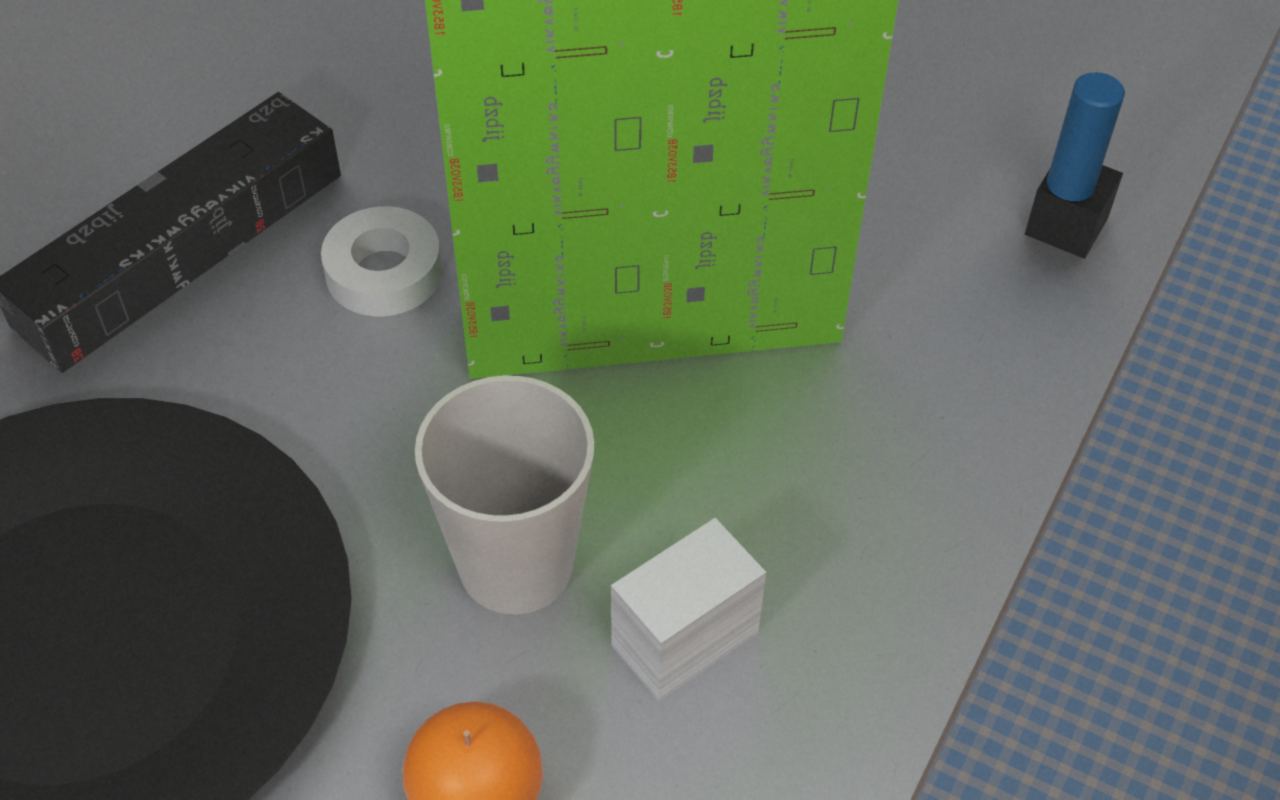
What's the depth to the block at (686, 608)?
74.5 cm
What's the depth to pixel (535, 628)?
80.1 cm
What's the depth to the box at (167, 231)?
90.1 cm
